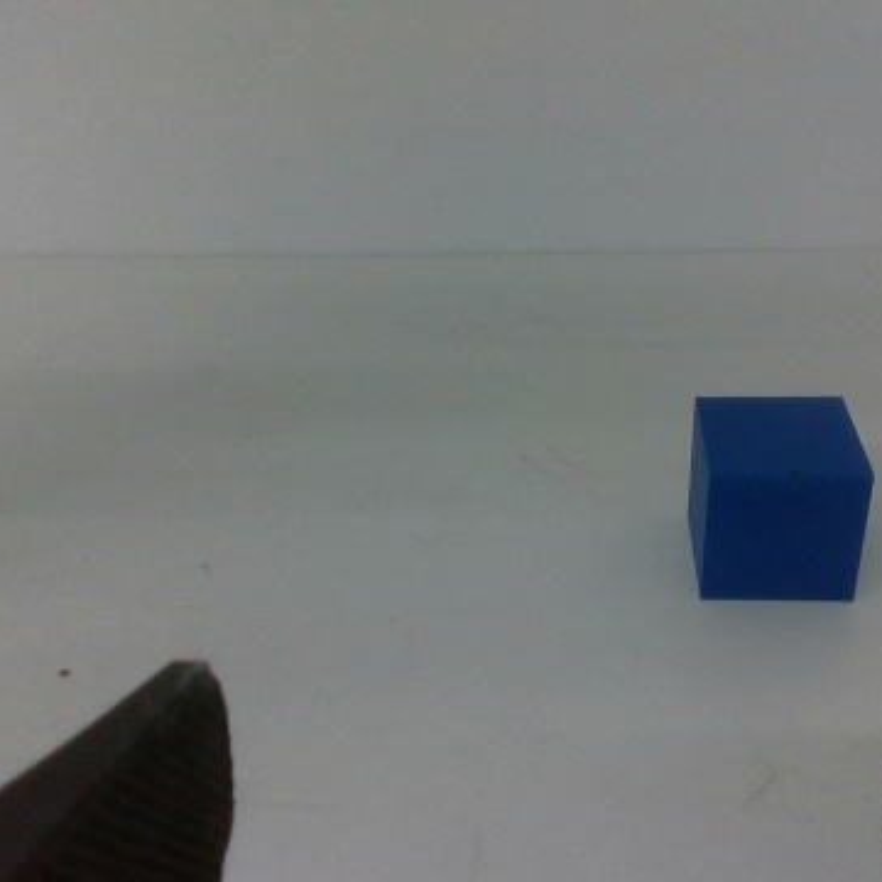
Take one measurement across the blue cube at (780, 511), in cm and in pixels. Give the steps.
Actual span ≈ 7.0 cm
Opposite edges: (779, 598), (783, 397)
Span in the image = sqrt((783 - 779)^2 + (598 - 397)^2) = 201 px
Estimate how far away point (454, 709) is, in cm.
33.9
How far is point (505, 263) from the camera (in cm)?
62.1
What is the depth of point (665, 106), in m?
0.588
